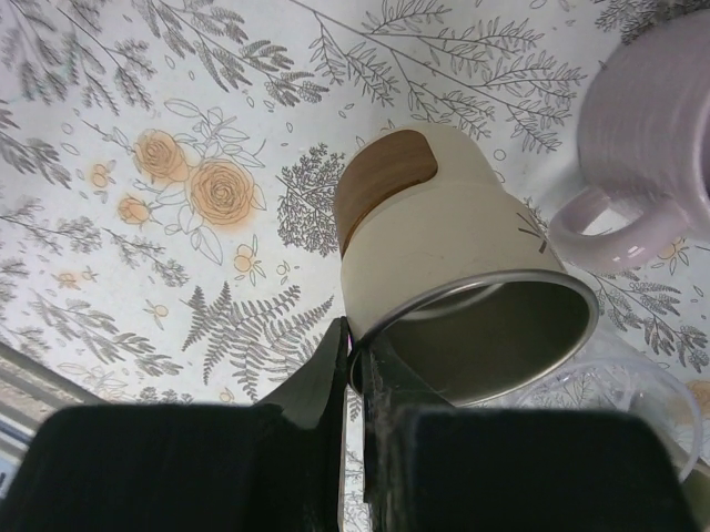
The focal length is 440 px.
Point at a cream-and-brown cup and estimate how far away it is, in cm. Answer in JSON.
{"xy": [452, 270], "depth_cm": 11.3}
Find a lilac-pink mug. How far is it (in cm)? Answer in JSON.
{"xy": [641, 133], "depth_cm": 17.2}
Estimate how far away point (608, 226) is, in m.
0.241
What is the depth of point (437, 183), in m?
0.134
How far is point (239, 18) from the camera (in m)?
0.222
